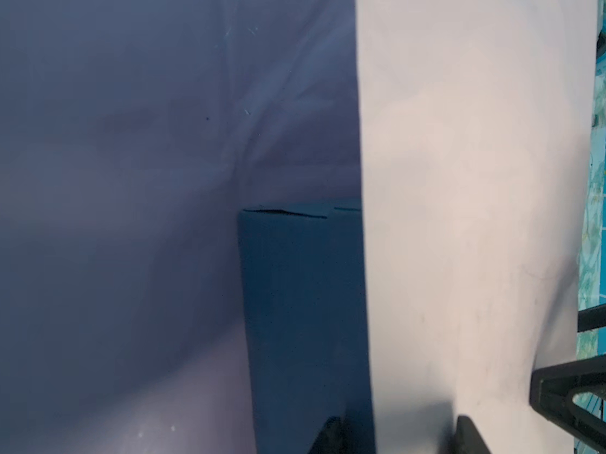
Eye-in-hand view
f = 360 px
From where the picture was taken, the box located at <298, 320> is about 103 mm away.
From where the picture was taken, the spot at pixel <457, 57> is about 64 mm away.
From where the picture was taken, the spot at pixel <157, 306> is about 120 mm away.
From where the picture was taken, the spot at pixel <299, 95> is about 143 mm away.
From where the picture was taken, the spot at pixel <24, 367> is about 105 mm away.
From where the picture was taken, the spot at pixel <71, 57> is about 105 mm away.
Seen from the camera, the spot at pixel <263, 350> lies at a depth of 126 mm.
